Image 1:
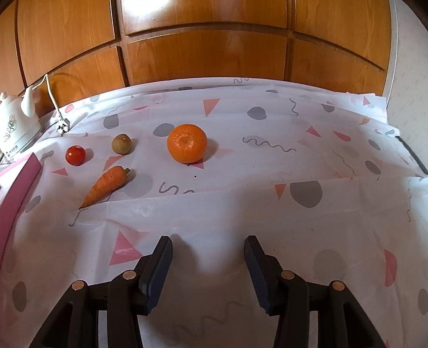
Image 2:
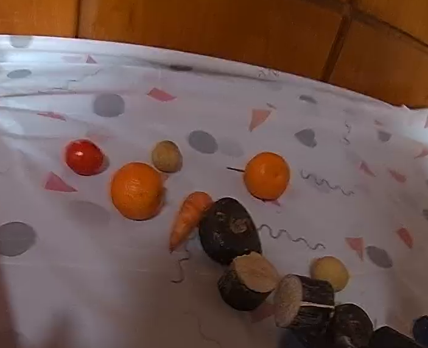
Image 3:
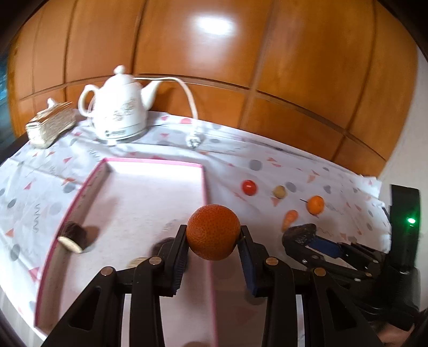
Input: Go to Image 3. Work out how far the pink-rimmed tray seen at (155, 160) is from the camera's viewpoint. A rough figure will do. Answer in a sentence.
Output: From the look of it, the pink-rimmed tray seen at (155, 160) is 27 cm from the camera.
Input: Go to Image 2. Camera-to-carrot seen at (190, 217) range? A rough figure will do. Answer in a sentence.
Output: The camera is separated from the carrot seen at (190, 217) by 26 cm.
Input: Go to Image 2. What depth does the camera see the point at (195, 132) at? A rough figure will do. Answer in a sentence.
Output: The depth of the point at (195, 132) is 38 cm.
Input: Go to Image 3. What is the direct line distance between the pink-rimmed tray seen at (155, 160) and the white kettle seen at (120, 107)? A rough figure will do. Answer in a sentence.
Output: From the pink-rimmed tray seen at (155, 160) to the white kettle seen at (120, 107) it is 18 cm.
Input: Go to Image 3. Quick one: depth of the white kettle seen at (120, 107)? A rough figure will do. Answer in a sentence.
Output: The distance between the lens and the white kettle seen at (120, 107) is 30 cm.
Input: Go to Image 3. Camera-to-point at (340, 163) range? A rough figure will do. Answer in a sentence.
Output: The point at (340, 163) appears at a camera distance of 51 cm.
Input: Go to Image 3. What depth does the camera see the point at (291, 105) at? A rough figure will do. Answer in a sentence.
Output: From where the picture was taken, the point at (291, 105) is about 42 cm away.
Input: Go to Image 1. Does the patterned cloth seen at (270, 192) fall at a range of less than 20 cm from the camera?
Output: yes
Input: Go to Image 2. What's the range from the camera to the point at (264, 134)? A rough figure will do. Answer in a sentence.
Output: The camera sees the point at (264, 134) at a depth of 41 cm.
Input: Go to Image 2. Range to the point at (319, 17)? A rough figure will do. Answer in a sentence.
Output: The distance from the camera to the point at (319, 17) is 53 cm.
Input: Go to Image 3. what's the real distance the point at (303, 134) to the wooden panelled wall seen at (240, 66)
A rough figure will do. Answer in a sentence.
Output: A straight line from the point at (303, 134) to the wooden panelled wall seen at (240, 66) would be 29 cm long.
